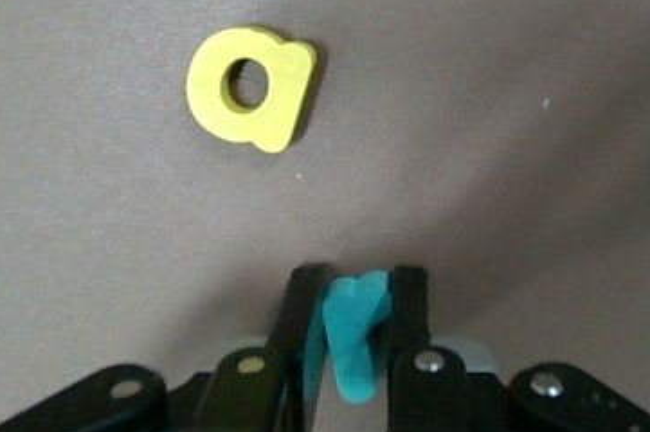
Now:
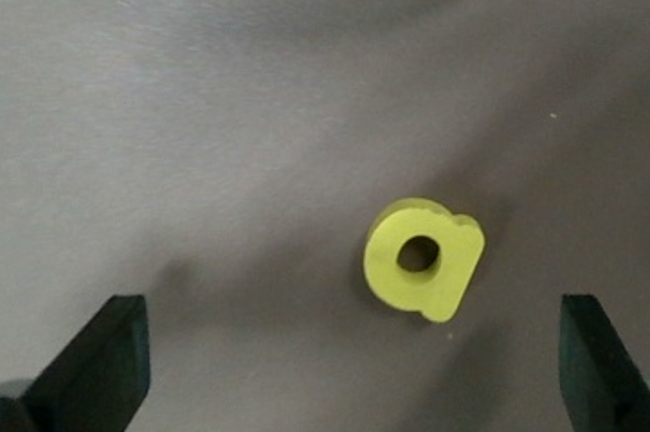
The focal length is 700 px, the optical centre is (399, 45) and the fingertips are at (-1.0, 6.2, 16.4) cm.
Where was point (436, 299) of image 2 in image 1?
[268, 127]
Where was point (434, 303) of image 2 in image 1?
[266, 131]
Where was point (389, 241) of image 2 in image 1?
[211, 67]
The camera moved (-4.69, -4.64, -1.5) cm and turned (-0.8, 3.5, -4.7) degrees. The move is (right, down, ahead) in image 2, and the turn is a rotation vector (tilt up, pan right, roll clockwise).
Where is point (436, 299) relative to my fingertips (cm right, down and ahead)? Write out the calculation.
Match in image 1: (268, 127)
Lens distortion: small
Corrected for the turn = (268, 127) rotated by (0.8, -3.5, 4.7) degrees = (217, 105)
Parallax in x = 217 - 436 = -219 px
Pixels from centre = 217 - 399 = -182 px
Depth = (focal length × move right - pixels from centre × move ahead) / parallax = (700 × (-4.69) - (-182) × (-1.5)) / (-219) = (-3283 - 273) / (-219) = -3556 / (-219) = 16.2 cm
Right of the camera = (x - centre x) × depth / focal length = (436 - 399) × 16.2 / 700 = 0.9 cm
Down from the camera = (y - centre y) × depth / focal length = (299 - 45) × 16.2 / 700 = 5.9 cm
From the fingertips = (right, down, depth) - fingertips = (0.9, 5.9, 16.2) - (-1.0, 6.2, 16.4) = (1.9, -0.3, -0.2) cm
Between the fingers? yes
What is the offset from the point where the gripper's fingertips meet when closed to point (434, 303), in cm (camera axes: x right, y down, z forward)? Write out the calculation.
Match in image 1: (266, 131)
Lens distortion: small
Corrected for the turn = (266, 131) rotated by (0.8, -3.5, 4.7) degrees = (215, 109)
Parallax in x = 215 - 434 = -219 px
Pixels from centre = 215 - 399 = -184 px
Depth = (focal length × move right - pixels from centre × move ahead) / parallax = (700 × (-4.69) - (-184) × (-1.5)) / (-219) = (-3283 - 276) / (-219) = -3559 / (-219) = 16.3 cm
Right of the camera = (x - centre x) × depth / focal length = (434 - 399) × 16.3 / 700 = 0.8 cm
Down from the camera = (y - centre y) × depth / focal length = (303 - 45) × 16.3 / 700 = 6.0 cm
From the fingertips = (right, down, depth) - fingertips = (0.8, 6.0, 16.3) - (-1.0, 6.2, 16.4) = (1.8, -0.2, -0.1) cm
Between the fingers? yes
